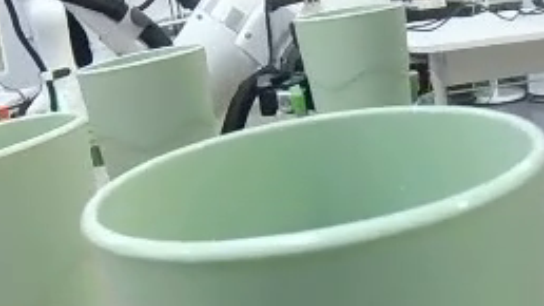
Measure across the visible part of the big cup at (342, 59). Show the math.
Real span ≈ 8.0 cm
Edges: (303, 64), (408, 52)
Span in the image = sqrt((408 - 303)^2 + (64 - 52)^2) = 106 px
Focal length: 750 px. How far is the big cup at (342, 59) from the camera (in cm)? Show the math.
Distance = focal length * real span / span in the image = 750 * 8.0 / 106 = 56.6 cm
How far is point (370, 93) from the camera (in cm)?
55.6
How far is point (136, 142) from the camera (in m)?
0.459
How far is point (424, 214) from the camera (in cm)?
8.9
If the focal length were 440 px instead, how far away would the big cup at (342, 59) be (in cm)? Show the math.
Distance = focal length * real span / span in the image = 440 * 8.0 / 106 = 33.2 cm
